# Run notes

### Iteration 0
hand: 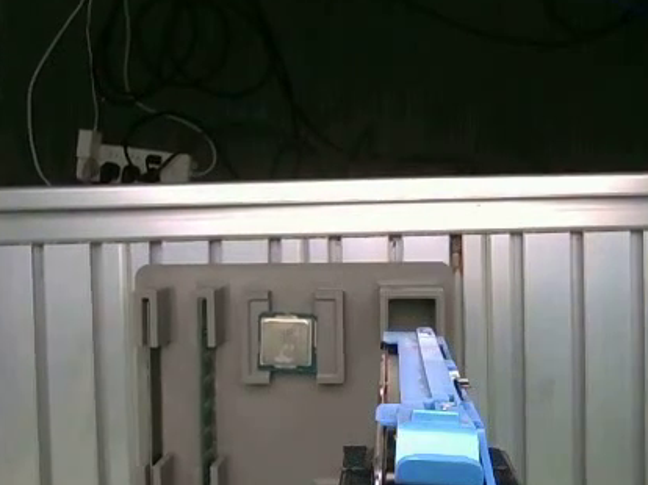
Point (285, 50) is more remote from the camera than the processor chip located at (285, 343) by 848 millimetres.

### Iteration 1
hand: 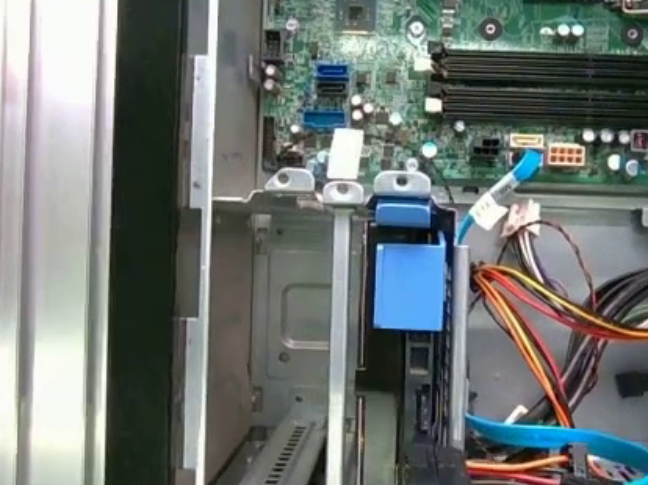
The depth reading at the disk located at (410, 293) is 185 millimetres.
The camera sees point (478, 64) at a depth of 310 millimetres.
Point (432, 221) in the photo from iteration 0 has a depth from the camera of 400 millimetres.
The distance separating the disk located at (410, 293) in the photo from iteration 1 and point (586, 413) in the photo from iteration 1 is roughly 200 millimetres.
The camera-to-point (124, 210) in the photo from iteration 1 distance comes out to 180 millimetres.
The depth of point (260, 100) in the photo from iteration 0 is 1251 millimetres.
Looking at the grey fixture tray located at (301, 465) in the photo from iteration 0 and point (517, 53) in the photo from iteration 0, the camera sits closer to the grey fixture tray located at (301, 465) in the photo from iteration 0.
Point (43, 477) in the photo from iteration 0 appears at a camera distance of 435 millimetres.
